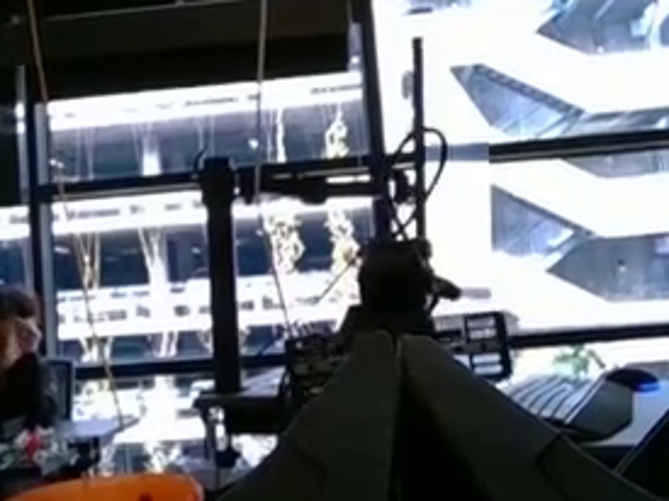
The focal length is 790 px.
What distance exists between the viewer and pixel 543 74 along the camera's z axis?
11.204ft

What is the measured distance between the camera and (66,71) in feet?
11.131

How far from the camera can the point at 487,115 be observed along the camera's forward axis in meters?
3.426

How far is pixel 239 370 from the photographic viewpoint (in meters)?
1.339

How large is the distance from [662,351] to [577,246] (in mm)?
568

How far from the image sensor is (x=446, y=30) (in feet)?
11.187

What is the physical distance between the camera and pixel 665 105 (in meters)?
3.418

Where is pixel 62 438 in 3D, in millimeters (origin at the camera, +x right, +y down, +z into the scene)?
(-767, 529, 2182)

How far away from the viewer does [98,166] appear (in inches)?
133.35

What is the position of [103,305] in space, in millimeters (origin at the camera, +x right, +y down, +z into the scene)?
(-1011, 238, 3398)

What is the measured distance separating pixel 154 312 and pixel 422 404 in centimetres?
341.5

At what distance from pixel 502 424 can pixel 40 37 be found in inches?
143.86

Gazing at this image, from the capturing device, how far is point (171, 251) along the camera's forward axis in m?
3.397

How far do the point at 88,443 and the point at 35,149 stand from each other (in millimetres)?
1659

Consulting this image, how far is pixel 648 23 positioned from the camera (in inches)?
133.90

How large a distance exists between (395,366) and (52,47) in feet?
11.848

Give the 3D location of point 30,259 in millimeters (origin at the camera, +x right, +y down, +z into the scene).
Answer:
(-1335, 37, 3394)

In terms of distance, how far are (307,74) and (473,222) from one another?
3.136 feet
